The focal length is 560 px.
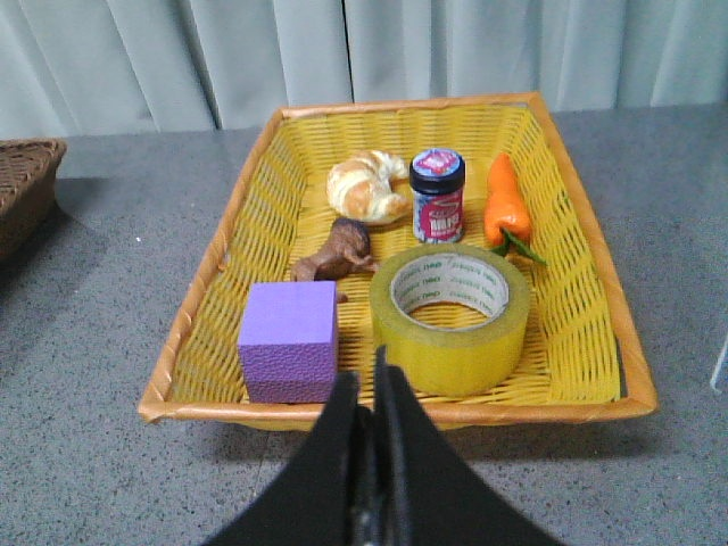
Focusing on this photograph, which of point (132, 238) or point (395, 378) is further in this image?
point (132, 238)

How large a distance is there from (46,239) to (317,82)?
370 millimetres

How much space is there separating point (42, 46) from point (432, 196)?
57.5 cm

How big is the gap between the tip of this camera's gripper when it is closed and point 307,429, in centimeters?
25.1

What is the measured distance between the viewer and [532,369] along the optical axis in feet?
1.28

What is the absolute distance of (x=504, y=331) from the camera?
356 millimetres

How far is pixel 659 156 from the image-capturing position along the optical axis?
61.4cm

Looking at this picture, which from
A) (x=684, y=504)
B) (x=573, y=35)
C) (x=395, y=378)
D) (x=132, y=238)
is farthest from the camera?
(x=573, y=35)

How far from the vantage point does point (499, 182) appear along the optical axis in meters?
0.52

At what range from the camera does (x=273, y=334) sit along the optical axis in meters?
0.35

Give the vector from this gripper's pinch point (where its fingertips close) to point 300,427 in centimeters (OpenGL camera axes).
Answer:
(-3.9, -7.0, -22.5)

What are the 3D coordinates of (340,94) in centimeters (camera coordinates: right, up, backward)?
(-2.6, 21.6, -73.7)

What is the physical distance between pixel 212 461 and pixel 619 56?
0.64 metres

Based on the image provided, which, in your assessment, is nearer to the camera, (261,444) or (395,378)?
(395,378)

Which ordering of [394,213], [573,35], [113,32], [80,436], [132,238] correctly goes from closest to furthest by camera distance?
1. [80,436]
2. [394,213]
3. [132,238]
4. [573,35]
5. [113,32]

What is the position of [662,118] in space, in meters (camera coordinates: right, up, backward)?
(0.365, 0.170, -0.683)

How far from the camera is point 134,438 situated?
1.272 ft

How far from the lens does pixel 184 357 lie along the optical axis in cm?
36.3

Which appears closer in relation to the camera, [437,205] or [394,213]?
[437,205]

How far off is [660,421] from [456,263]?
16.6cm

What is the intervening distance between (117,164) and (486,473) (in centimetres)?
59.9

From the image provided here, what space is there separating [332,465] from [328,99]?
2.318 ft

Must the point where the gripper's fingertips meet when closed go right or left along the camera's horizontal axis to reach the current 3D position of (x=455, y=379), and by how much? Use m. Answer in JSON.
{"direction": "right", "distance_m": 0.059}

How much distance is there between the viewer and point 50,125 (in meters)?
0.80

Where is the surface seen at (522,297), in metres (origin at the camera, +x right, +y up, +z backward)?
(0.110, -0.025, -0.379)

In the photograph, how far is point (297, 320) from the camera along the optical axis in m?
0.36

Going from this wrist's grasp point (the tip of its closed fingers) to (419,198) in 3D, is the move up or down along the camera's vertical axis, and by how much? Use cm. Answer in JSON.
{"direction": "up", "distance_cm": 8.4}
